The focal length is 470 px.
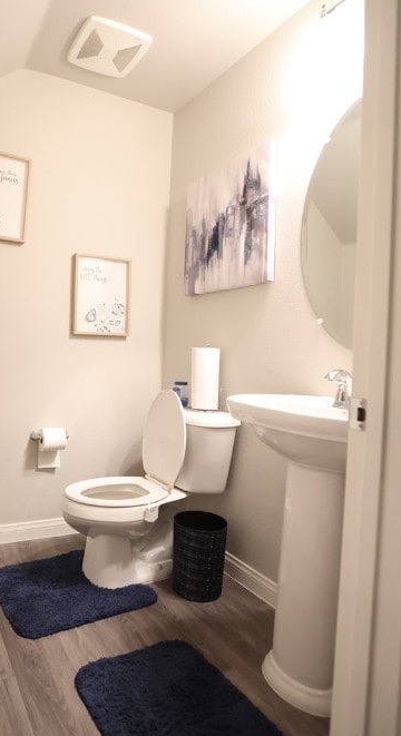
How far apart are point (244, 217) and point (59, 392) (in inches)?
51.7

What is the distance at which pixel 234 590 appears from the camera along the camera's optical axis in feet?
6.65

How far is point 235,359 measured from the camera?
218 cm

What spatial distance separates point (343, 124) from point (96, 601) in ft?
6.55

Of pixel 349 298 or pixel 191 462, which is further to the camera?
pixel 191 462

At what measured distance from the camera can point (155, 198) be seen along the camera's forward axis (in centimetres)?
271

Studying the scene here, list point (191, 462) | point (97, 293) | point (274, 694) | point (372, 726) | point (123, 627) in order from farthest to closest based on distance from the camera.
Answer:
point (97, 293)
point (191, 462)
point (123, 627)
point (274, 694)
point (372, 726)

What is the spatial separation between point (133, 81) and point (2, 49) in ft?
2.18

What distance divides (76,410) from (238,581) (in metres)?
1.19

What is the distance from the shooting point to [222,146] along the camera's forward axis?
2.28m

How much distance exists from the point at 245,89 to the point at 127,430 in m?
1.87

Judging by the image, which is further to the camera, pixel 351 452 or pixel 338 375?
pixel 338 375

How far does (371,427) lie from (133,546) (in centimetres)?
155

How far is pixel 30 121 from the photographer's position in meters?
2.33

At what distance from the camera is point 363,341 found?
2.76 feet

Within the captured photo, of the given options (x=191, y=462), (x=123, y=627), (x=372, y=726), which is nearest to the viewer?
(x=372, y=726)

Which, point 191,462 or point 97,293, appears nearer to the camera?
point 191,462

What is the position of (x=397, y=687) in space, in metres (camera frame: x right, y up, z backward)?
(0.33, -0.53, -0.80)

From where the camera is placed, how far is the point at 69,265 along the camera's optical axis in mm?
2484

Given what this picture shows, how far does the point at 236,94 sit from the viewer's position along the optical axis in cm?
218

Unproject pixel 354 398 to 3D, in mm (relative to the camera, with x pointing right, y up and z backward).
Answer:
(284, -55, -858)

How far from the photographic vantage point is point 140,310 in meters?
2.70

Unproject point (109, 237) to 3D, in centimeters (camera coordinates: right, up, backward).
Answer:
(-51, 73, -258)
